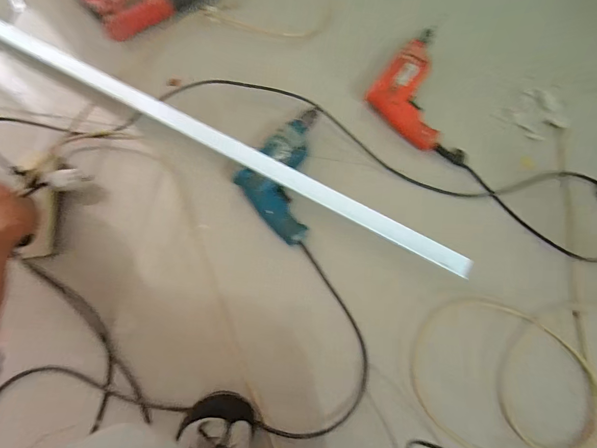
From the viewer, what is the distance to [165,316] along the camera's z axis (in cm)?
52.8

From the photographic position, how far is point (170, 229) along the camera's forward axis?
557 mm

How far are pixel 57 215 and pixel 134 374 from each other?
31.0cm

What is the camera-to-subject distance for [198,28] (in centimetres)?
65.8

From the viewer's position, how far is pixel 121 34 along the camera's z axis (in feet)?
2.080

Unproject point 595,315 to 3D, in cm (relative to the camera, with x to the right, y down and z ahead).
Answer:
(61.2, 18.7, 63.2)

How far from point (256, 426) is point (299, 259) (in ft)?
0.875

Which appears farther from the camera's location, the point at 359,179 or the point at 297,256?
the point at 359,179

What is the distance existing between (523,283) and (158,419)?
0.673m

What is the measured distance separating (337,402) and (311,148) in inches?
17.96

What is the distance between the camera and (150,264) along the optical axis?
54.6cm

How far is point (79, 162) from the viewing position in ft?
2.062

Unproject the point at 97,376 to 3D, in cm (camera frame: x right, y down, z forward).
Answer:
(-31.9, 24.2, 48.7)

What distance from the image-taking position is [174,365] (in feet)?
1.659

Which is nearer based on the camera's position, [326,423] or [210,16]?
[326,423]

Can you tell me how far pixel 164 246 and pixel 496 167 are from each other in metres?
0.710

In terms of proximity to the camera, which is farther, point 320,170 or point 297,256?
point 320,170

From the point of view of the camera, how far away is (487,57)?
2.366ft

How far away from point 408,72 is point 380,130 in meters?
0.117

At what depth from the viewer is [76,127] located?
58.7 cm

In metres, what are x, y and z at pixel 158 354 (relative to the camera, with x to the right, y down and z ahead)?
(-0.231, 0.217, 0.509)
